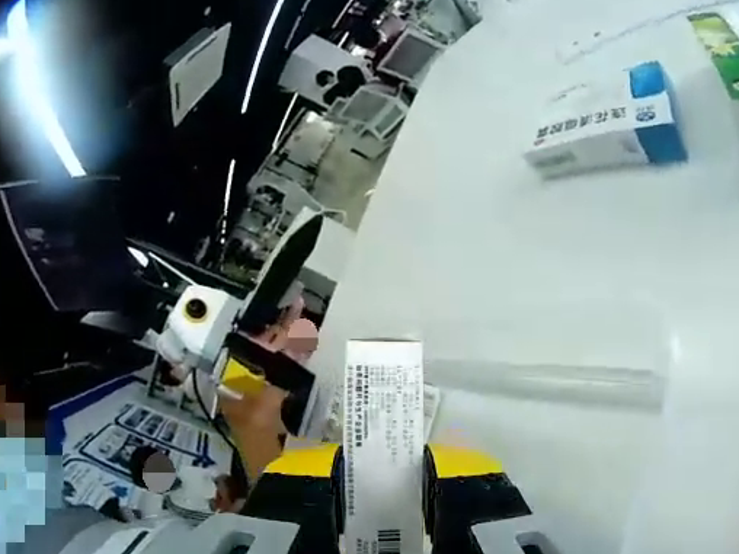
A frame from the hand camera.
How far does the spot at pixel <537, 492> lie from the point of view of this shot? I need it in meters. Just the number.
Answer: 0.12
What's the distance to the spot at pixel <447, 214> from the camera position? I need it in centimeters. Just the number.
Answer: 34
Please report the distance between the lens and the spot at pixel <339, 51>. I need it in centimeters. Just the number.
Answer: 385
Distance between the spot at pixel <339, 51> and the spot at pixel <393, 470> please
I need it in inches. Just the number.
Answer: 206
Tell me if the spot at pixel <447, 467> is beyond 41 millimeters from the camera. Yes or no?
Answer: Yes
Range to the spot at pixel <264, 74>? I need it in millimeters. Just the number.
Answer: 3832
